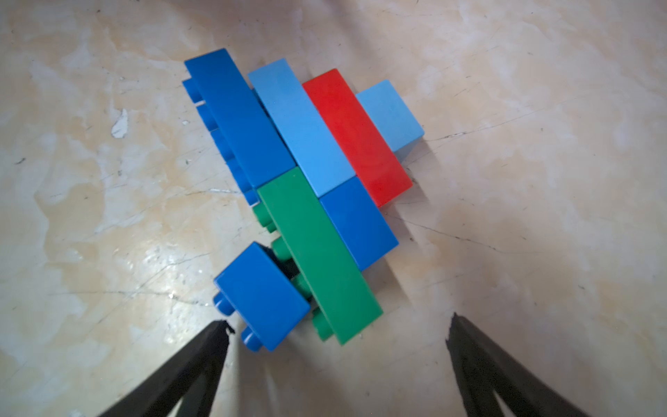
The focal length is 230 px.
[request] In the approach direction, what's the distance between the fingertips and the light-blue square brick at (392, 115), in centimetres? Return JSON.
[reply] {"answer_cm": 5.5}
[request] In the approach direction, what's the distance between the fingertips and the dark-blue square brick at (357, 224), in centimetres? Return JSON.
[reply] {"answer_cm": 2.0}
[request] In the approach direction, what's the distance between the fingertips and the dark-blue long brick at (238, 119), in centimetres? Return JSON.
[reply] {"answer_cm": 4.4}
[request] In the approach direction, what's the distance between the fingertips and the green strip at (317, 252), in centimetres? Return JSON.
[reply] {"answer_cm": 1.2}
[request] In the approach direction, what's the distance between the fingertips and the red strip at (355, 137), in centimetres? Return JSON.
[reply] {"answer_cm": 4.5}
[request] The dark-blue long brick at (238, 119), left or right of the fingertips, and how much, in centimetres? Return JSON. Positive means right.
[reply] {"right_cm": -4.3}
